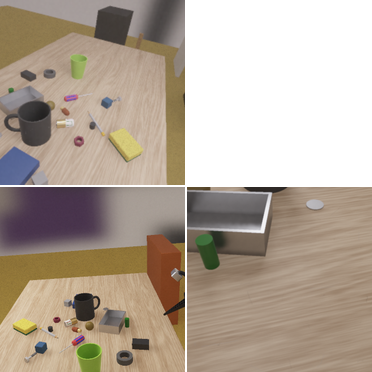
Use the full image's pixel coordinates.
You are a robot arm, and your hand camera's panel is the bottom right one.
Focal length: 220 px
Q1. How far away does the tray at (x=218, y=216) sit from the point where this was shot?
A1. 29.8 centimetres from the camera.

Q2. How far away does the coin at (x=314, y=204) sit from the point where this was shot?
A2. 31.6 centimetres from the camera.

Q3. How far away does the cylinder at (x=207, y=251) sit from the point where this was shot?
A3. 22.1 centimetres from the camera.

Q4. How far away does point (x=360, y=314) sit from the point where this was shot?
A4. 20.7 centimetres from the camera.

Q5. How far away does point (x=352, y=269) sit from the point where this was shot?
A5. 24.2 centimetres from the camera.

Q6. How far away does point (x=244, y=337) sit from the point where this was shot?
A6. 19.2 centimetres from the camera.

